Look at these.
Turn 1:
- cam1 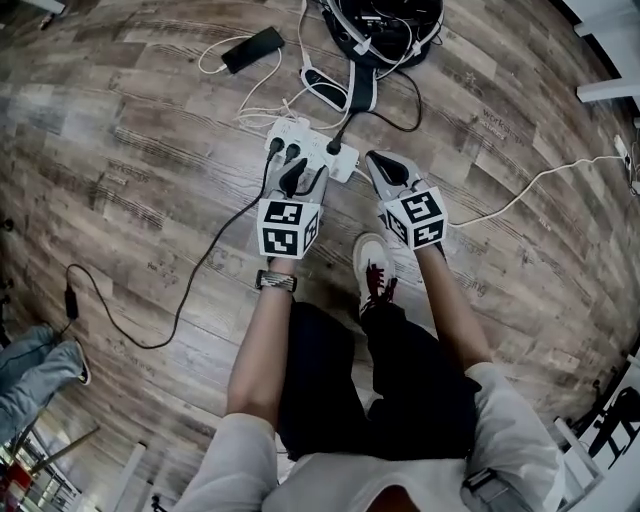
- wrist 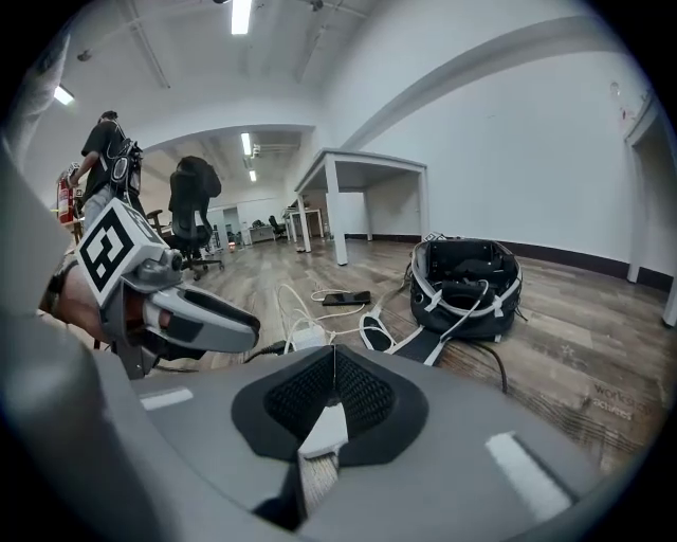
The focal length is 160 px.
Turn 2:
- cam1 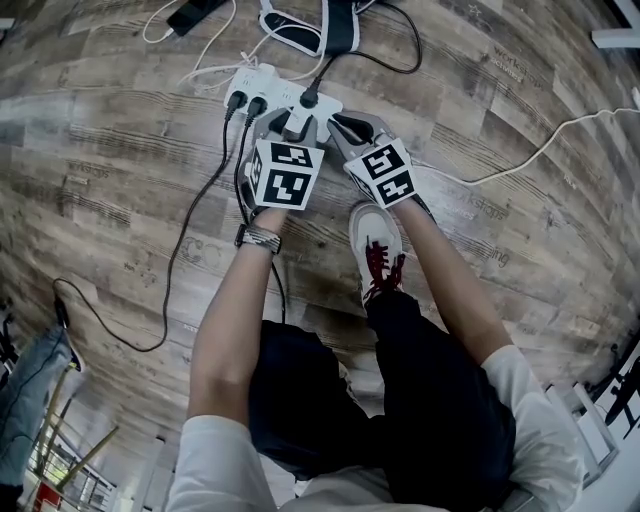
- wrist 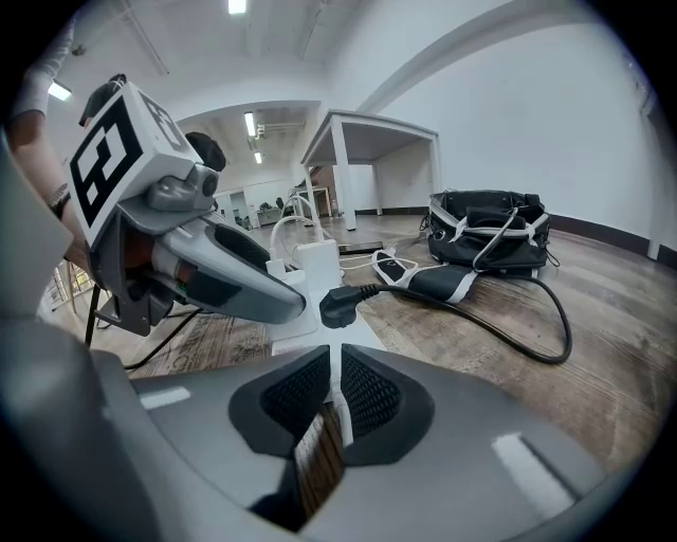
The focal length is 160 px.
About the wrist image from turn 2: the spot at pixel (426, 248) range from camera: 0.4m
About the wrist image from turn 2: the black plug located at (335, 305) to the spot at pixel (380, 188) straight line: 2.3m
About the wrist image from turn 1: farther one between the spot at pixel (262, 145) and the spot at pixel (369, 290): The spot at pixel (262, 145)
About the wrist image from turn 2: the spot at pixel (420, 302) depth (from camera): 0.2m
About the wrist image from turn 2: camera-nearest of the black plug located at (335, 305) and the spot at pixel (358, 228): The black plug located at (335, 305)
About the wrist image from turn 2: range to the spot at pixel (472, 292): 0.2m
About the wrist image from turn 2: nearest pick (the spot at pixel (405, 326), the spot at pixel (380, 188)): The spot at pixel (405, 326)
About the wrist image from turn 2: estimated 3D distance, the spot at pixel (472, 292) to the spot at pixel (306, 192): 4.0m
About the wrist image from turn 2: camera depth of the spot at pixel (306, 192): 3.6m
